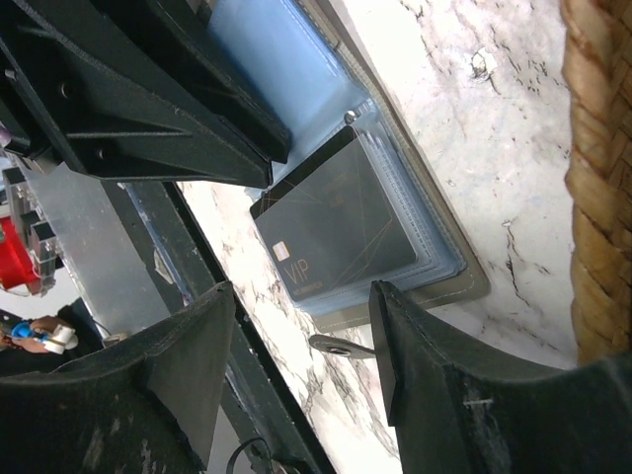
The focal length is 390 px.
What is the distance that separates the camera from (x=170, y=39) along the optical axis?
0.150m

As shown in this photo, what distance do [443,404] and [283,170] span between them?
5.08 inches

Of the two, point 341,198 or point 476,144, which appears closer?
point 476,144

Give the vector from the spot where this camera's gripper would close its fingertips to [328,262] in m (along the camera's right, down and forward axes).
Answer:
(0.010, -0.010, 0.021)

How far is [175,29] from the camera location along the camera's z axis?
0.479 feet

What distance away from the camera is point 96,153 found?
0.538 feet

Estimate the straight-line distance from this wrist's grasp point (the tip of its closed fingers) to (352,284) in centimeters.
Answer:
2.4

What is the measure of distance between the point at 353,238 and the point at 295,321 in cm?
9.9

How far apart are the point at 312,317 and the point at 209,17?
0.505 ft

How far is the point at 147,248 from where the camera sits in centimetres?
36.8

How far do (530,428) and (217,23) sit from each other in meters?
0.172

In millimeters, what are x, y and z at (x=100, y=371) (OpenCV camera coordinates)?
(-39, 23, 68)

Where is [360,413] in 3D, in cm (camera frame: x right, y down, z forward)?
(2.4, 10.0, 22.2)

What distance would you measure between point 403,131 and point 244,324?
21.0 cm

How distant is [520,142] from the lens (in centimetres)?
11.2

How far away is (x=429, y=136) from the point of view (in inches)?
5.16

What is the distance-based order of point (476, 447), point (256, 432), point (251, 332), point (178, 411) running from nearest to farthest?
1. point (476, 447)
2. point (178, 411)
3. point (251, 332)
4. point (256, 432)

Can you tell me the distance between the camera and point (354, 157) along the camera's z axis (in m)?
0.142

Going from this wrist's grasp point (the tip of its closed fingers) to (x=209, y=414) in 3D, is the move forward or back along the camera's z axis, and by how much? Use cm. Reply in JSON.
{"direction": "back", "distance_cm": 3.5}

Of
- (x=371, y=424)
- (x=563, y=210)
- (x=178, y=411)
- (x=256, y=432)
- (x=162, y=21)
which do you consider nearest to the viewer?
(x=178, y=411)

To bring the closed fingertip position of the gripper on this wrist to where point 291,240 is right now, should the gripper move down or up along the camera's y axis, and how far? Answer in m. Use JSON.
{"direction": "up", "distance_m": 0.019}

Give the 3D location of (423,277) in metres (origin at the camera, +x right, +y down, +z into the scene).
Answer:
(0.038, 0.014, 0.141)

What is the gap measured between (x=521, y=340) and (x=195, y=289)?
26.5 centimetres

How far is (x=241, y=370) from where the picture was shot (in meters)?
0.325

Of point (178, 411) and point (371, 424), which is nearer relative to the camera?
point (178, 411)

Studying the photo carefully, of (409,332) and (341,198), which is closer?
(409,332)

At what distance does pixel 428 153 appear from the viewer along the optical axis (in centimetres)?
13.4
